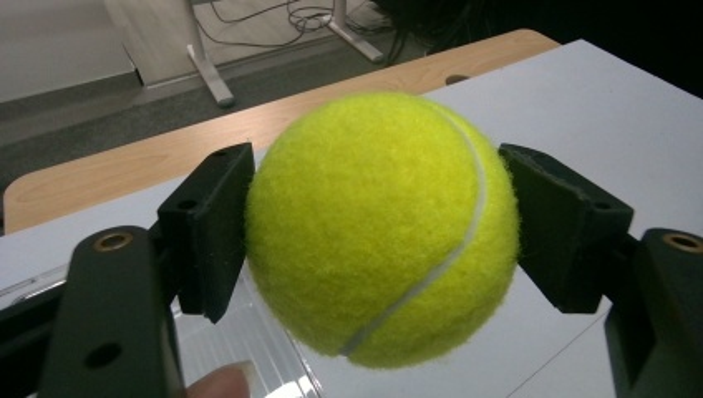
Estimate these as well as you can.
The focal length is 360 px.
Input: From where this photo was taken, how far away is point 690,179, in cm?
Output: Point 690,179 sits about 38.9 centimetres away.
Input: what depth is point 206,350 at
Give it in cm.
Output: 24.4 centimetres, roughly.
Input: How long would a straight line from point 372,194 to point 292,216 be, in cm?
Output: It comes to 1.9 centimetres.
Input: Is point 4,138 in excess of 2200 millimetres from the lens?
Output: No.
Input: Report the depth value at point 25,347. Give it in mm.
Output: Maybe 65 millimetres.
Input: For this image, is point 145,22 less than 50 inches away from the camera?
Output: No.
